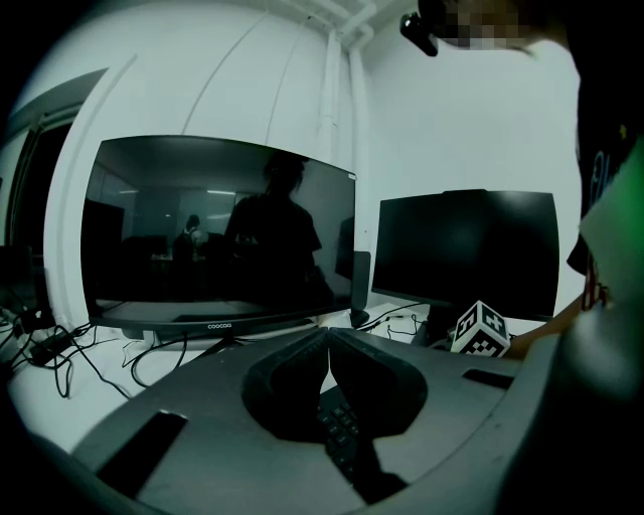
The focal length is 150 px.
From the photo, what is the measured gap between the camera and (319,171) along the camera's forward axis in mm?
323

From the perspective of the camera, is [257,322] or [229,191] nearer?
[229,191]

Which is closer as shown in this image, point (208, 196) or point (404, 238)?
point (208, 196)

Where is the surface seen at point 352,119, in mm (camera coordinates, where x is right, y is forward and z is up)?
(151, 664, 757)

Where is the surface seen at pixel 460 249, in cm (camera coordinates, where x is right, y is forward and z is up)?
(36.1, 32.7, 1.6)

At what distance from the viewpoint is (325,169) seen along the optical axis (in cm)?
33.0

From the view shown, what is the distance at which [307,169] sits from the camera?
0.307 metres

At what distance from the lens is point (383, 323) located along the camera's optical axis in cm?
50.2

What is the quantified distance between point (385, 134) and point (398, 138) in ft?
0.292

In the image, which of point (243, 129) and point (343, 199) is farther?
point (243, 129)

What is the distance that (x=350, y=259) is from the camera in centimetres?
38.1

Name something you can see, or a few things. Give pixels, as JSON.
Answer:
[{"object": "keyboard", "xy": [342, 422]}]

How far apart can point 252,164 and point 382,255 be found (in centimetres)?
44.5

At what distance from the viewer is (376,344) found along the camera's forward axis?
0.231 ft

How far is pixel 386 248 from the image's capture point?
18.87 inches

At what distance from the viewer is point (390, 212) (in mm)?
478

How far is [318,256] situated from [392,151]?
0.681 m

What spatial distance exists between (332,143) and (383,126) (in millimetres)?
413
